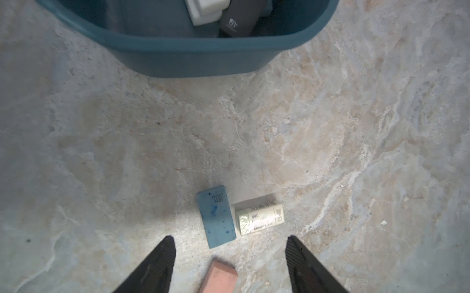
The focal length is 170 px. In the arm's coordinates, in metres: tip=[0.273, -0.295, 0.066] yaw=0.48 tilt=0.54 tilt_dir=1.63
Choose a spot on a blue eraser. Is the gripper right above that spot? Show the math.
Blue eraser: pixel (216, 215)
Where the gripper would land: (219, 213)
Error right in the picture ≈ -0.003 m
Error up in the picture ≈ -0.002 m
Picture right, in the arm's axes = (cos(yaw), sin(yaw)) = (cos(0.48), sin(0.48)) = (0.887, 0.462)
Picture up, in the arm's axes = (-sin(yaw), cos(yaw)) = (-0.462, 0.887)
Move = error right × picture right + error up × picture up = -0.003 × (0.887, 0.462) + (-0.002) × (-0.462, 0.887) = (-0.002, -0.003) m
Goal = tip + move = (0.273, -0.295) + (-0.002, -0.003) = (0.271, -0.298) m
Distance to move = √((-0.002)² + (-0.003)²) = 0.004 m
Lined up (within 0.02 m)? 0.004 < 0.02, so yes
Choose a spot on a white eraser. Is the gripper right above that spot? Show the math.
White eraser: pixel (259, 215)
Where the gripper would land: (219, 213)
Error right in the picture ≈ 0.035 m
Error up in the picture ≈ -0.004 m
Picture right, in the arm's axes = (cos(yaw), sin(yaw)) = (cos(0.48), sin(0.48)) = (0.887, 0.462)
Picture up, in the arm's axes = (-sin(yaw), cos(yaw)) = (-0.462, 0.887)
Move = error right × picture right + error up × picture up = 0.035 × (0.887, 0.462) + (-0.004) × (-0.462, 0.887) = (0.033, 0.013) m
Goal = tip + move = (0.273, -0.295) + (0.033, 0.013) = (0.306, -0.282) m
Distance to move = √(0.033² + 0.013²) = 0.035 m
Lined up (within 0.02 m)? 0.035 ≥ 0.02, so no
